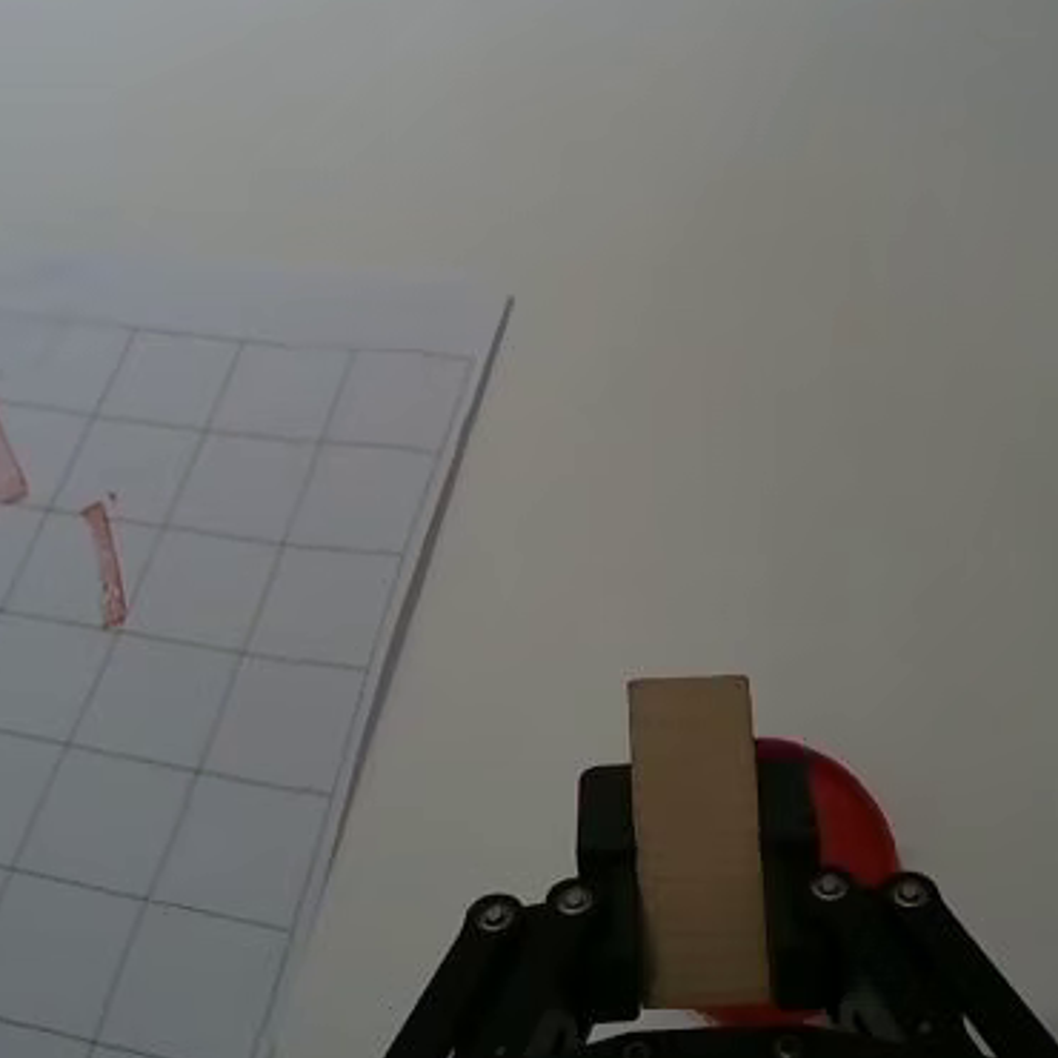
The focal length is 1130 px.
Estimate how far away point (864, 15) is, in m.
0.383
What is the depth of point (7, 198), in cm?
39.4
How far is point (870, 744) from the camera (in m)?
0.281
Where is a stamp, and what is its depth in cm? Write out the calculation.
Pixel: (693, 839)
Edge pixels: (687, 678), (708, 1006)
Apparent size = sqrt((708 - 687)^2 + (1006 - 678)^2) = 329 px
Physical size: about 4.6 cm
Depth = focal length * physical size / apparent size = 1130 * 4.6 / 329 = 15.8 cm
